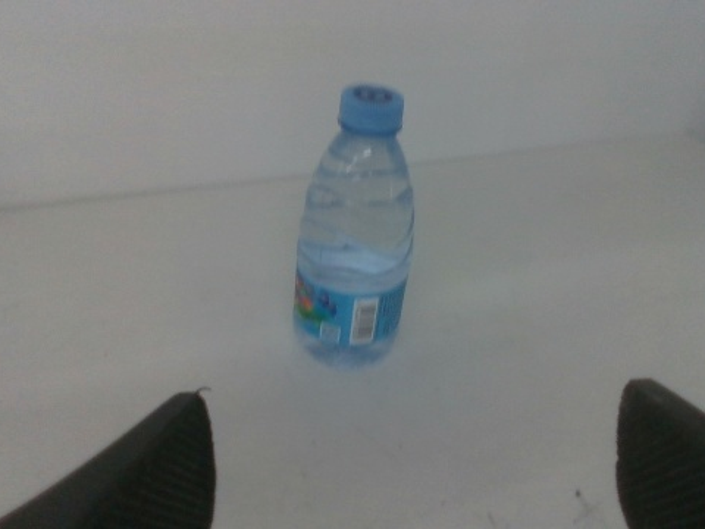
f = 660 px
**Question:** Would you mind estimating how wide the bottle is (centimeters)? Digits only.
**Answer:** 6.0

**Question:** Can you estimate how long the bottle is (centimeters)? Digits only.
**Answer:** 15.4

